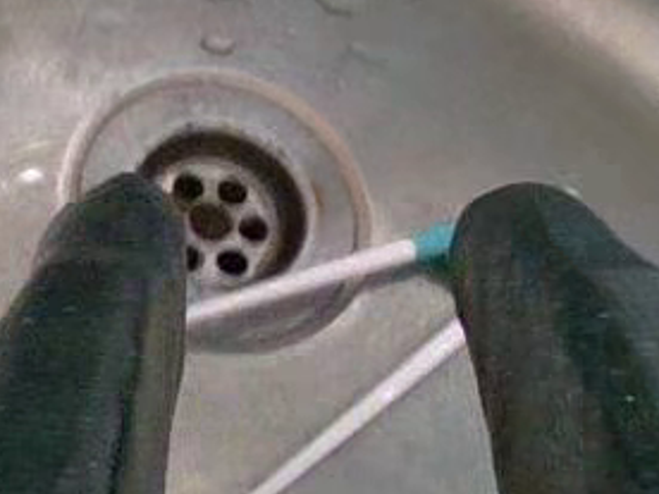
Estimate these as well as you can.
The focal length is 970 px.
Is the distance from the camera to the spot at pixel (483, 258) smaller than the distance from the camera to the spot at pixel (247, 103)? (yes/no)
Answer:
yes
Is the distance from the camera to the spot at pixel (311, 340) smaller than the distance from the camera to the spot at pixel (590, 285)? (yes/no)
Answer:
no
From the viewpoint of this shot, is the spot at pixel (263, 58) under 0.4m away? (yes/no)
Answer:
yes
